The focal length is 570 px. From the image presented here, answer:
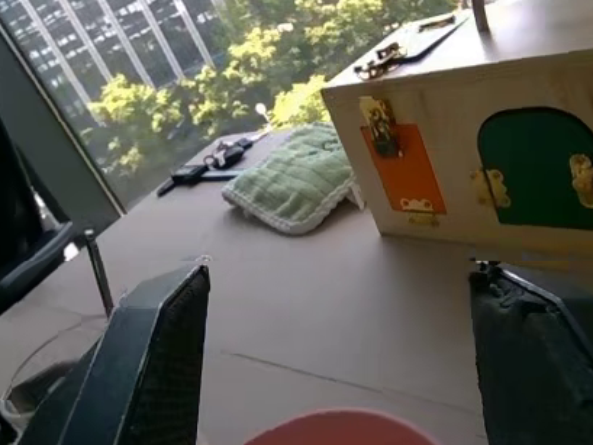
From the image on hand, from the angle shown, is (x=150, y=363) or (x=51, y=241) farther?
(x=51, y=241)

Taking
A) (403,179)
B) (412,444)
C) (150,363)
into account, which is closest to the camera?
(150,363)

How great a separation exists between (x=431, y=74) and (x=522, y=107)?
0.059 meters

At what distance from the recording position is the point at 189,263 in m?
0.600

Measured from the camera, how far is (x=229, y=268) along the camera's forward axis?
55.3cm

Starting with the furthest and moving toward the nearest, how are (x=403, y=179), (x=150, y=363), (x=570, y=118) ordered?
(x=403, y=179) > (x=570, y=118) > (x=150, y=363)

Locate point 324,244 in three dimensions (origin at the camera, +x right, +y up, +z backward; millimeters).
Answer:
(24, -20, -507)

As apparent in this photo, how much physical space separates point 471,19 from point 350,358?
24.9 centimetres

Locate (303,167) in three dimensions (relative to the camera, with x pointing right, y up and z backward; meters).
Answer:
(0.007, 0.054, -0.585)

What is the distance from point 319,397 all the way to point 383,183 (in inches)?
6.52

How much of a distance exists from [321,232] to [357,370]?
0.622ft

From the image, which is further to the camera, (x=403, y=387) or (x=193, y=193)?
(x=193, y=193)

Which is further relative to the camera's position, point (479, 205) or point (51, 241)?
point (51, 241)

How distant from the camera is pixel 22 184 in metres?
0.939

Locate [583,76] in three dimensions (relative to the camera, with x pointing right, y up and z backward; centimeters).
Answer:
(14.3, 7.3, -29.2)

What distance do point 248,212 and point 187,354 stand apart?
531 mm

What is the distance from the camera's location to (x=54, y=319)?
638mm

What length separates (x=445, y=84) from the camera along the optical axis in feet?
1.144

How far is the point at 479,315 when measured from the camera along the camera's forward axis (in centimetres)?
9.7

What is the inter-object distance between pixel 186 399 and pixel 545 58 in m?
0.285

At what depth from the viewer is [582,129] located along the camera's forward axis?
0.308 meters

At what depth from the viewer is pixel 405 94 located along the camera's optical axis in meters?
0.372

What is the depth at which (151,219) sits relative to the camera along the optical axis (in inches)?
30.06
